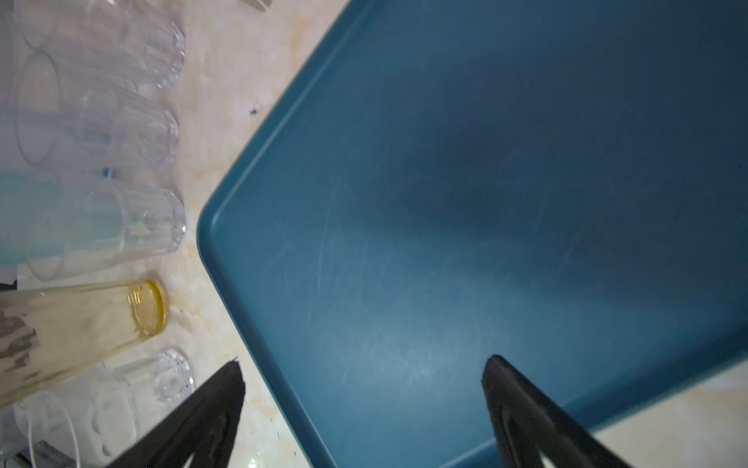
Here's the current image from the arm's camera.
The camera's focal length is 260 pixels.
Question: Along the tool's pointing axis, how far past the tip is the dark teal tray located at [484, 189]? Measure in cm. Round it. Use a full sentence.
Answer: Projected onto the approach axis, the distance from the fingertips to the dark teal tray located at [484, 189] comes to 8 cm.

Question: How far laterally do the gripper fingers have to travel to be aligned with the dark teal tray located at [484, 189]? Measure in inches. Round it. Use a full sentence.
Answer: Compared with the fingertips, the dark teal tray located at [484, 189] sits off to the side by 3 in right.

